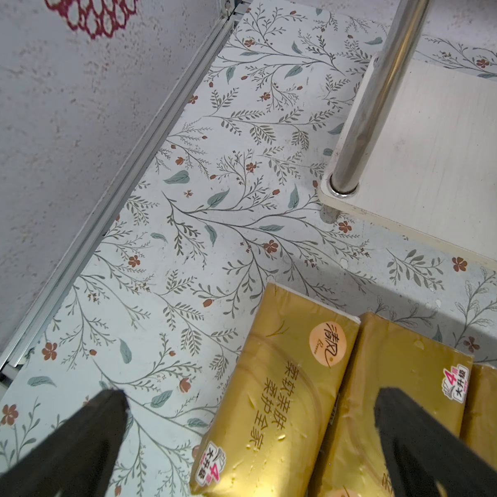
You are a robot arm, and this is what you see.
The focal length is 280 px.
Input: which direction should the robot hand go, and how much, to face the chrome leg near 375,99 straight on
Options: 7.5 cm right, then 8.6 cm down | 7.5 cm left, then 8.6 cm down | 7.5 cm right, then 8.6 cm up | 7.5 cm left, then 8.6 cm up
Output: 7.5 cm right, then 8.6 cm up
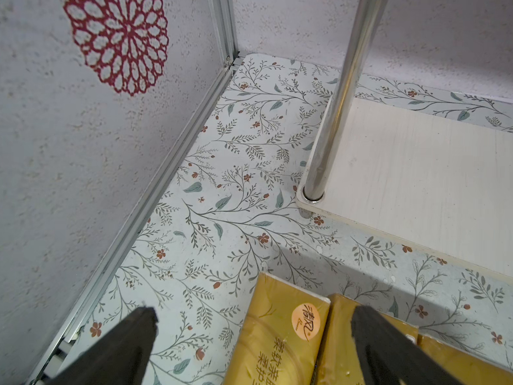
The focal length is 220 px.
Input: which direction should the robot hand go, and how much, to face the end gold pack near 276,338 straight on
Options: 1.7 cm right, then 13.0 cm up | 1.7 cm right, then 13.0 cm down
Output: 1.7 cm right, then 13.0 cm down
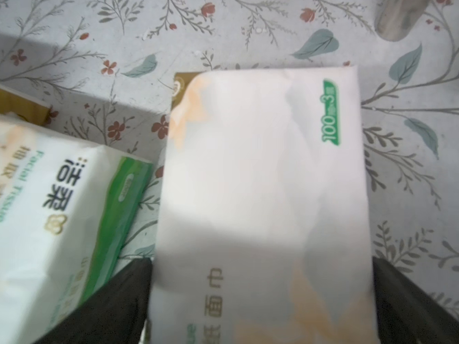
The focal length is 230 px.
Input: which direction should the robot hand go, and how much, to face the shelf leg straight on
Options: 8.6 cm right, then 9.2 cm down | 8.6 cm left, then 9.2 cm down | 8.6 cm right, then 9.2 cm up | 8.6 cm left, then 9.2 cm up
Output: 8.6 cm right, then 9.2 cm up
